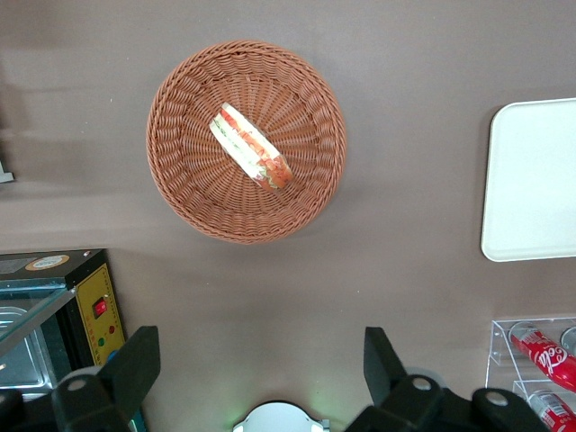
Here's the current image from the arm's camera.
(1) Depth estimate for the cream tray at <531, 179>, please.
Solution: 57.1 cm
(2) Does the shallow reddish-brown wicker basket at <179, 188> appear closer to the camera than the sandwich at <250, 148> in this picture?
Solution: nope
(3) How far from the shallow reddish-brown wicker basket at <179, 188> is point <483, 321>?
Solution: 59.9 cm
(4) Find the depth of point <360, 318>.
Solution: 65.4 cm
